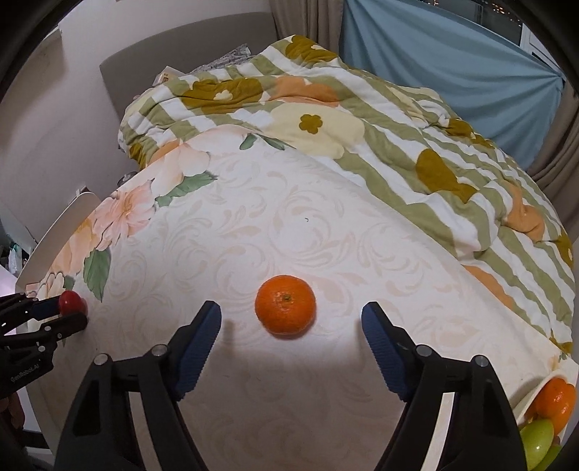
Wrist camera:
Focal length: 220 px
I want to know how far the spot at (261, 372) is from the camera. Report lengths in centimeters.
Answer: 12.3 cm.
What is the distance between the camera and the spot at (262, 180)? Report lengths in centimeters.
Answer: 20.6 cm.
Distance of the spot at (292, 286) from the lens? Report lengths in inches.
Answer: 4.8 in.
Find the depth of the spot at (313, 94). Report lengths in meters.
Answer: 0.615 m.
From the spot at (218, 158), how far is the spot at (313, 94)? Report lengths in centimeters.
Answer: 58.8 cm.
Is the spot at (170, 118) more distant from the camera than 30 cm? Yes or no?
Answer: Yes.
